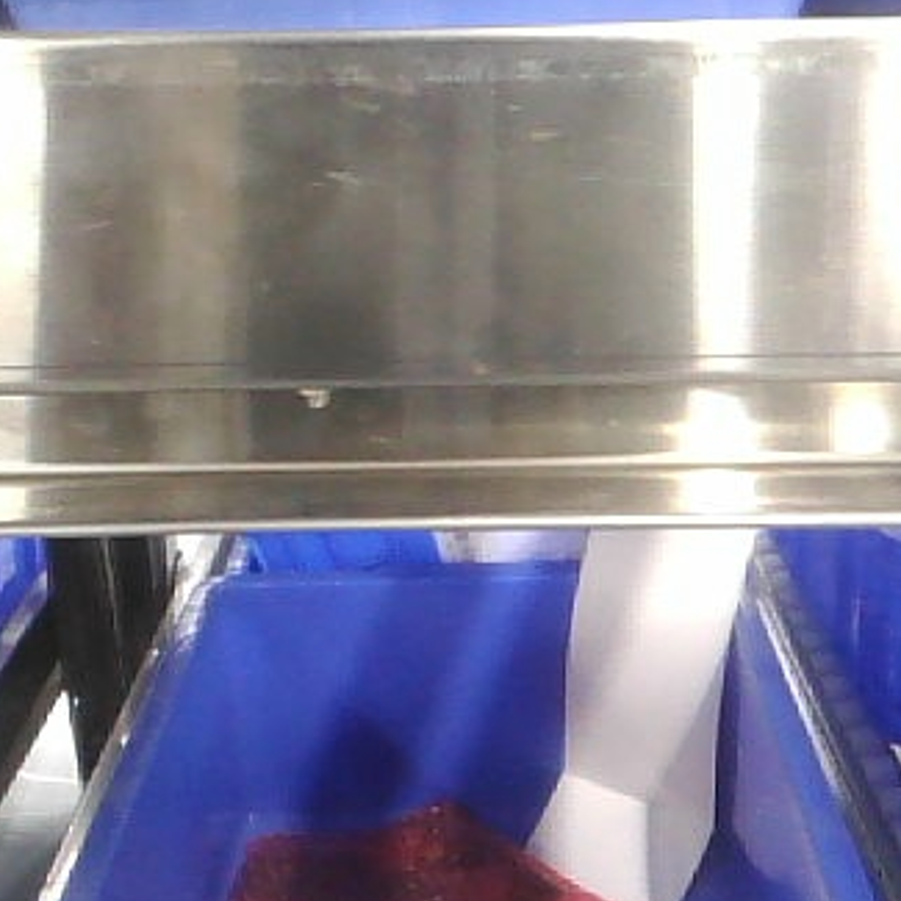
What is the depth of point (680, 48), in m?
0.25
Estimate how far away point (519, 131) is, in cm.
25.4
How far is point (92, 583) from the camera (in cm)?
124.0
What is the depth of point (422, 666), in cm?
88.9
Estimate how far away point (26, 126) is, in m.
0.25
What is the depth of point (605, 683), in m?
0.86
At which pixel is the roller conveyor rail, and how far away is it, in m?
(863, 774), 0.981 m
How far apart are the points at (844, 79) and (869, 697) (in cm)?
86.2
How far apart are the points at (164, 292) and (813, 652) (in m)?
0.98
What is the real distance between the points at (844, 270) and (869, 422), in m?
0.06
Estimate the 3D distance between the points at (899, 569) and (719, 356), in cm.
75.8
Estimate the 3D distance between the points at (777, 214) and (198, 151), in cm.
10.9
